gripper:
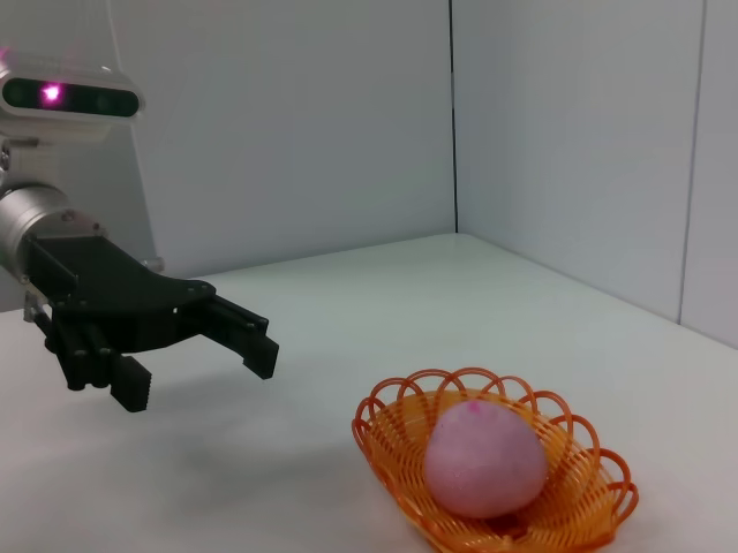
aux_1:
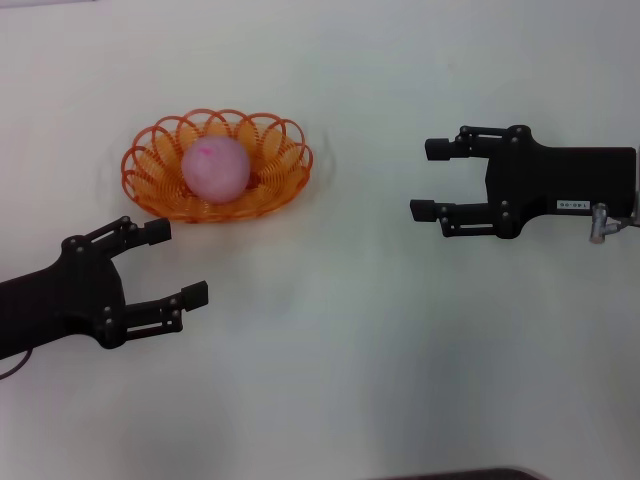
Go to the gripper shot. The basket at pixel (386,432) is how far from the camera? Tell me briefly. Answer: The basket at pixel (386,432) is at a depth of 43.7 centimeters.
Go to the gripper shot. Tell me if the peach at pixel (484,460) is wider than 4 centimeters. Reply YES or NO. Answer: YES
